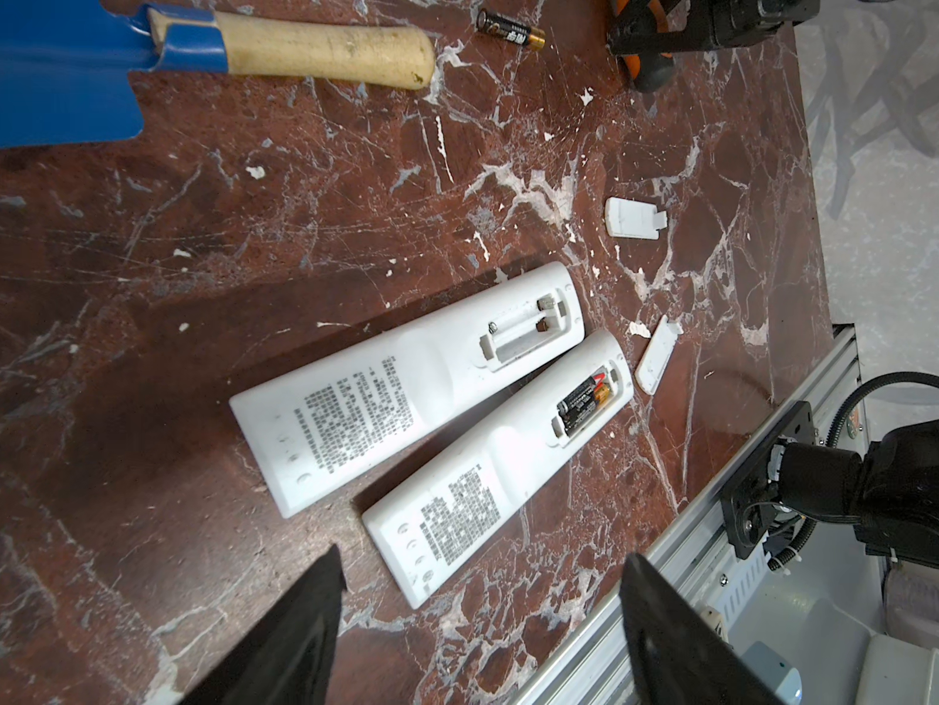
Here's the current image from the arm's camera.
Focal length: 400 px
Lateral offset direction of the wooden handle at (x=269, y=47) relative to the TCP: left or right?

left

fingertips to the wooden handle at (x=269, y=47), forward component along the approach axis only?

12.1cm

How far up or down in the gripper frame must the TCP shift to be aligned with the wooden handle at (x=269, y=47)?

11.7cm up

